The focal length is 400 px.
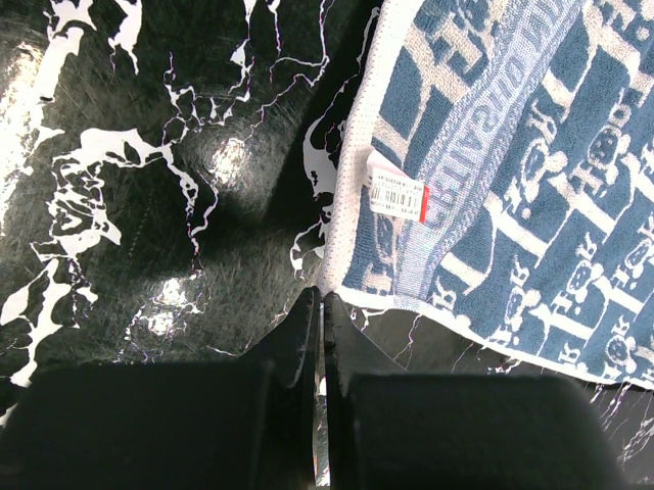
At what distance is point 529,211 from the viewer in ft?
0.78

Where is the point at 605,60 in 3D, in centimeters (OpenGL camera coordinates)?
(15.6, 10.6, -22.2)

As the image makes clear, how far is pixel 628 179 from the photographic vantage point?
10.61 inches

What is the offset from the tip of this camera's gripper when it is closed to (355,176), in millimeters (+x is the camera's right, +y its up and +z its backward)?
(12, 47, -4)

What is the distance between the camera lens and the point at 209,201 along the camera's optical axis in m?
0.16

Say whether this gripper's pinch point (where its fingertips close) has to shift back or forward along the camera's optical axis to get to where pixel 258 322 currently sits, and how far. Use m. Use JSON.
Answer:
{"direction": "forward", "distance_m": 0.039}

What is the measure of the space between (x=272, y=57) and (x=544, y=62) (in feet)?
0.48

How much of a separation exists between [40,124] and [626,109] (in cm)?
30.4

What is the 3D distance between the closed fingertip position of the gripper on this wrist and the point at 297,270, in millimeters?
41

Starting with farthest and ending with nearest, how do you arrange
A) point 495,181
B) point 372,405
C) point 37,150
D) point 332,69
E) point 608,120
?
point 608,120 → point 495,181 → point 332,69 → point 37,150 → point 372,405

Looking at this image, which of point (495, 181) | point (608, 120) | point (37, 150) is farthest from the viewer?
point (608, 120)

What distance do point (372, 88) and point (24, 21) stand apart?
0.375 ft

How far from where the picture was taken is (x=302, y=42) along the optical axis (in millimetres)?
152

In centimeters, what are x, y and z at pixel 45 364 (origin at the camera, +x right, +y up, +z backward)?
(-11.0, -4.5, -15.4)

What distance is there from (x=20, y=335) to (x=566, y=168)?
0.28 metres

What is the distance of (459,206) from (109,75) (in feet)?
0.54

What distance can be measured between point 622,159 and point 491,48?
141 millimetres

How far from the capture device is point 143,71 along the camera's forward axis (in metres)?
0.13

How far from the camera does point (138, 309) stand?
0.530 ft

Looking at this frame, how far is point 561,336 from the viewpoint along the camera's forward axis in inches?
11.69

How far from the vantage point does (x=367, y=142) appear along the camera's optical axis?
0.510 ft

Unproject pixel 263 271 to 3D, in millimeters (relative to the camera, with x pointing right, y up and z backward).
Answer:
(-29, -10, -179)

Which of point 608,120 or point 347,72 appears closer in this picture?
point 347,72

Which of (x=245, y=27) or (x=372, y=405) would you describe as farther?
(x=245, y=27)

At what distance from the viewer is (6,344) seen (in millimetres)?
145

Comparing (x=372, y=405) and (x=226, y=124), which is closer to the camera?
(x=372, y=405)

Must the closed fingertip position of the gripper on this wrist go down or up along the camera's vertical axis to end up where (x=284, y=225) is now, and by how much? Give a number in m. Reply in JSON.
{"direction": "up", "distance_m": 0.030}
